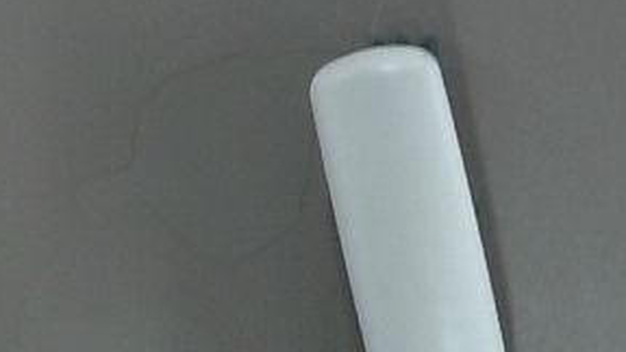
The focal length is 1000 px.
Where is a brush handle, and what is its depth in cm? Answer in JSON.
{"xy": [394, 170], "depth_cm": 28.3}
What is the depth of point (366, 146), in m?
0.283
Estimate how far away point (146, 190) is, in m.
0.340
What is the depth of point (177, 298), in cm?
34.2
